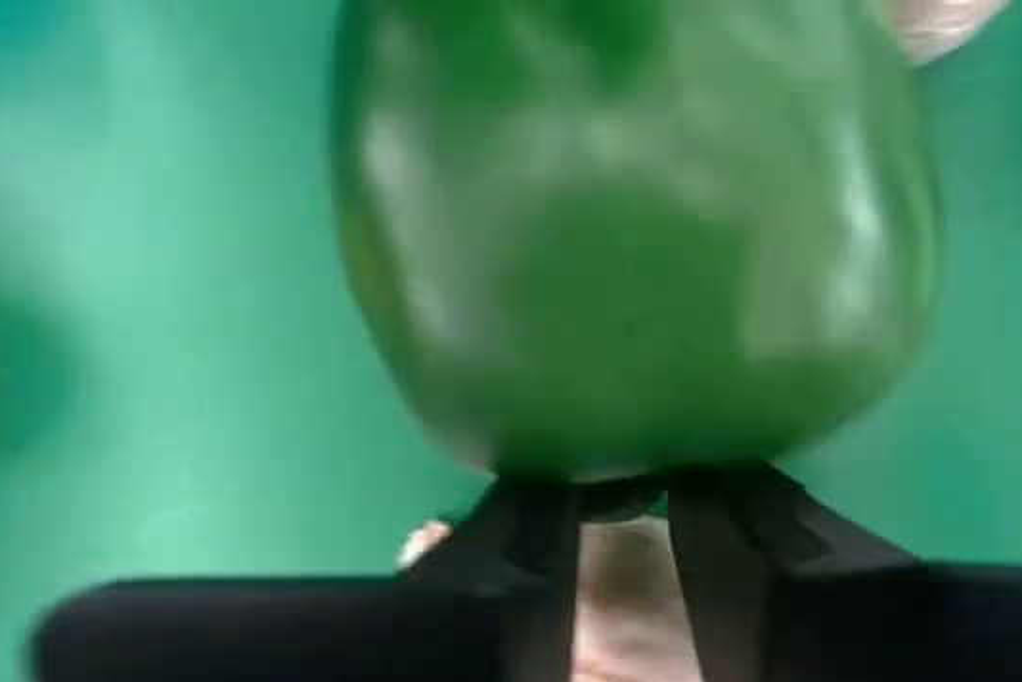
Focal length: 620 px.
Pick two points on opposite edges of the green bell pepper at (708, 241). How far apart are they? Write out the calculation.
Real size ≈ 8.2 cm
Edge pixels: (343, 241), (938, 241)
Apparent size = 938 − 343 = 595 px
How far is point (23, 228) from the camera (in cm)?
16.7
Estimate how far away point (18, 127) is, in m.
0.17
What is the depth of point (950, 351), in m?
0.12
